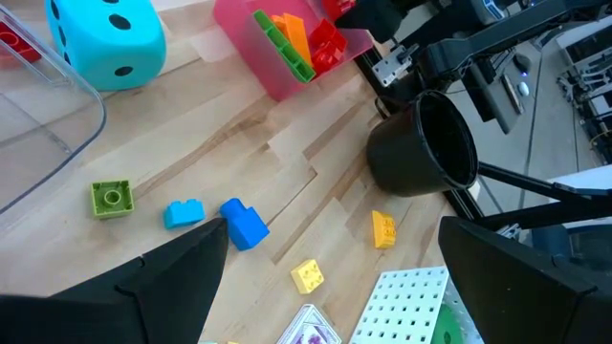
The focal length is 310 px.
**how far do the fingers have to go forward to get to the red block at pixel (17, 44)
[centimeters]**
20.5 centimeters.

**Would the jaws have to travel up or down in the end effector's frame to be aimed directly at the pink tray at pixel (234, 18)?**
Up.

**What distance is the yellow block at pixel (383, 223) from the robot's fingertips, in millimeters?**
433 millimeters.

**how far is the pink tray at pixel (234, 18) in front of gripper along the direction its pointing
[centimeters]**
38.1 centimeters.

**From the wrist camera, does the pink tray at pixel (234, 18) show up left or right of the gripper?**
Left.

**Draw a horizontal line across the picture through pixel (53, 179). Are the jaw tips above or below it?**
Below.

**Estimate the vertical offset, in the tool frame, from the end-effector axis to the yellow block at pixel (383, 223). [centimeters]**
Down by 19.9 centimeters.

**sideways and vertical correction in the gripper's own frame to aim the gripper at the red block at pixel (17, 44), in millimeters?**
Left by 275 millimeters, up by 72 millimeters.

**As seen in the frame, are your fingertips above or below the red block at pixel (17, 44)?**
Below.

